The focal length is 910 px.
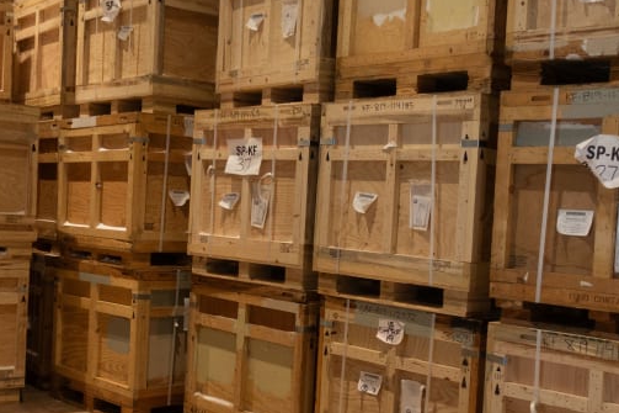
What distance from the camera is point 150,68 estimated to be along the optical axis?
7808mm

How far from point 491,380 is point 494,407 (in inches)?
6.0

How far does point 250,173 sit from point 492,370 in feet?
8.30

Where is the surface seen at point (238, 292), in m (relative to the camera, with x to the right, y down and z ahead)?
(-0.56, 0.68, 7.08)

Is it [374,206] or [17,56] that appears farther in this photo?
[17,56]

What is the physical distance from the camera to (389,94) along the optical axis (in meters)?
6.50

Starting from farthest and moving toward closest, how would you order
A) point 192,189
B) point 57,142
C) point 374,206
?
1. point 57,142
2. point 192,189
3. point 374,206

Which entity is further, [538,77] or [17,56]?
[17,56]

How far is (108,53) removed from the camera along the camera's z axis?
8.32m

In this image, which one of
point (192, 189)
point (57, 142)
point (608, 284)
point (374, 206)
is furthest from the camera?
point (57, 142)

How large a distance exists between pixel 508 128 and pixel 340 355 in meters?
1.98

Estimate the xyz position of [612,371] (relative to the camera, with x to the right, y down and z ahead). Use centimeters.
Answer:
(155, 85, 473)

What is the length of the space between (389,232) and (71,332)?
394cm

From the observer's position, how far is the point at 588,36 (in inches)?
197

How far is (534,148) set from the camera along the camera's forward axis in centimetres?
513

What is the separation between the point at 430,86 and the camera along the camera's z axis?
6.02m

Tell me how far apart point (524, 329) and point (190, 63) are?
4.20m

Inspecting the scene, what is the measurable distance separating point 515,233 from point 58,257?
5.07m

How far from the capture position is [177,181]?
801 cm

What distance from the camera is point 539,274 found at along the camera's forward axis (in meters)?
5.09

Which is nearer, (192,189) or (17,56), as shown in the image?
(192,189)

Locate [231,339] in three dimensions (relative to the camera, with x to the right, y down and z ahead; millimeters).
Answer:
(-617, 1054, 7141)

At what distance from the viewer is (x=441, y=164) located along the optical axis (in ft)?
18.6
